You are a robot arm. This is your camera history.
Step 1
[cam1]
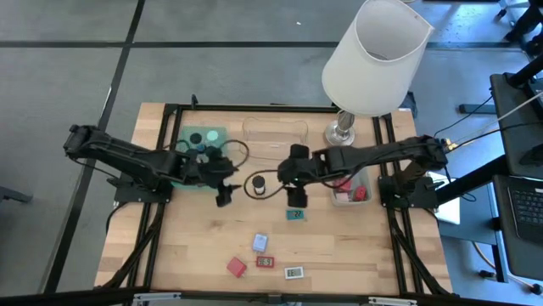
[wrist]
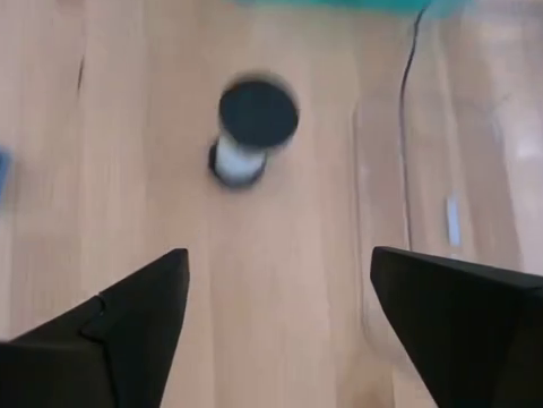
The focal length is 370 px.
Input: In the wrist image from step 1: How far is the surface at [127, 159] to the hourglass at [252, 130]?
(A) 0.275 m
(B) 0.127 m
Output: B
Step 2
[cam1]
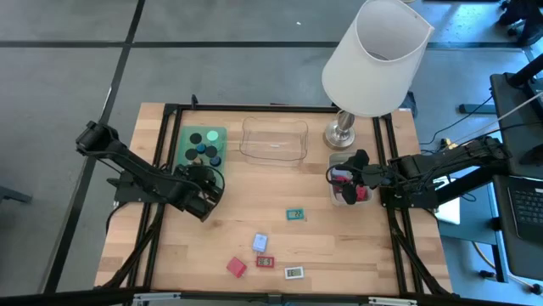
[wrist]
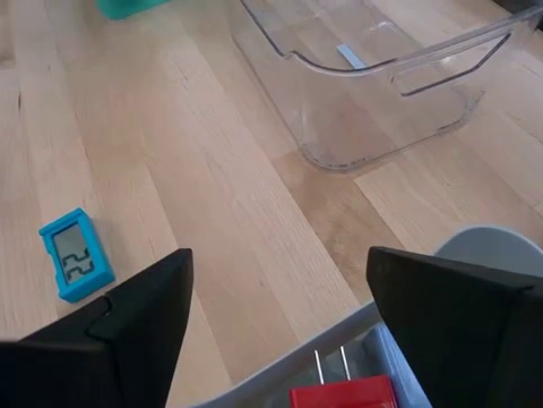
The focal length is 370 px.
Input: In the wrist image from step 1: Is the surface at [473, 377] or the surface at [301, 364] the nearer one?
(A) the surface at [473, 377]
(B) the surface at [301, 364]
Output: A
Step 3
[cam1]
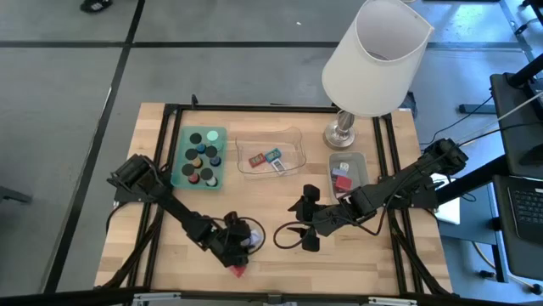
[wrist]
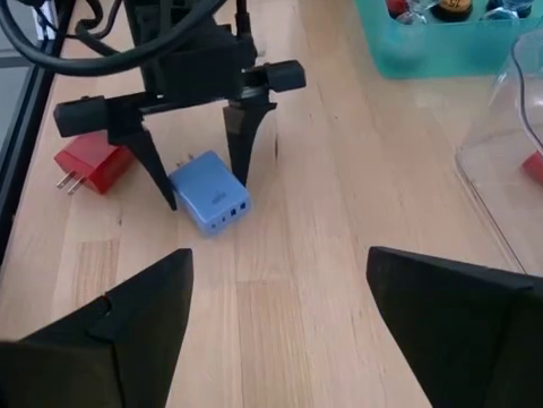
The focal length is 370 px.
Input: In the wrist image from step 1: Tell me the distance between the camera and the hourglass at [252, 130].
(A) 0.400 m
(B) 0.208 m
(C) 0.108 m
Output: B
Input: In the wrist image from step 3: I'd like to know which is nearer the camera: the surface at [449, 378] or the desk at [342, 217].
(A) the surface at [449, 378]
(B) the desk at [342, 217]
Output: A
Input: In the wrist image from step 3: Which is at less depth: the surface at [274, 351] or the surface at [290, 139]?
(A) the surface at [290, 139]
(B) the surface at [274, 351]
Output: B
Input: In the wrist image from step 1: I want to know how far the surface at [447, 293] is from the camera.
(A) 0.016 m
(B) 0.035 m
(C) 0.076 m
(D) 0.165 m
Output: C
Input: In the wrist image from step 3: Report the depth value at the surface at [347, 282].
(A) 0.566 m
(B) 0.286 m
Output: B
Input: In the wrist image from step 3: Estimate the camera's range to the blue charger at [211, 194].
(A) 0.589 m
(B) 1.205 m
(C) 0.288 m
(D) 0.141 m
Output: C
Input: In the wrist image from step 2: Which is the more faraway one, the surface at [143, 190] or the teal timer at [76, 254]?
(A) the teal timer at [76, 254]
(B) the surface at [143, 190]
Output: B
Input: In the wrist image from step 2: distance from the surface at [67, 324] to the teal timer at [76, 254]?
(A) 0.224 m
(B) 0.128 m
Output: A
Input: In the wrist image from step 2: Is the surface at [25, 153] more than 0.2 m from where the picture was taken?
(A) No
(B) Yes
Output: B
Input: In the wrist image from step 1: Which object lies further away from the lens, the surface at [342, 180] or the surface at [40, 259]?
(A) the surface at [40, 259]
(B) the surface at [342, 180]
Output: B
